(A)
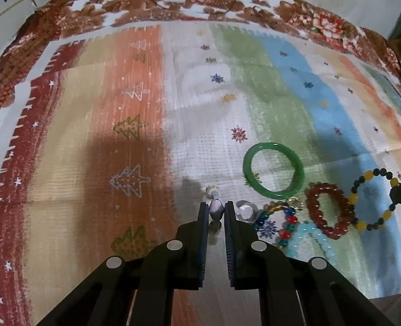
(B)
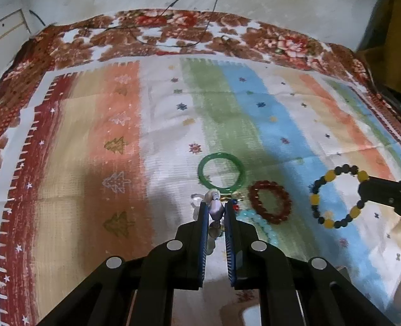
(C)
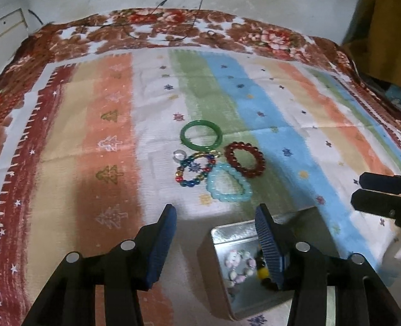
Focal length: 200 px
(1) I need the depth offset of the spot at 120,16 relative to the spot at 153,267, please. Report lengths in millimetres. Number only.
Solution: 612
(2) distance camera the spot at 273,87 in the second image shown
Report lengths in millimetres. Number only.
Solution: 513
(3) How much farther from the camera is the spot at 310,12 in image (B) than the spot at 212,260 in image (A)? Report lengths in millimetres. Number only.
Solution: 592
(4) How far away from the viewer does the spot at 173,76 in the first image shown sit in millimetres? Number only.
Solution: 283
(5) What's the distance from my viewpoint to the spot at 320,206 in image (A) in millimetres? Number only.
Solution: 199
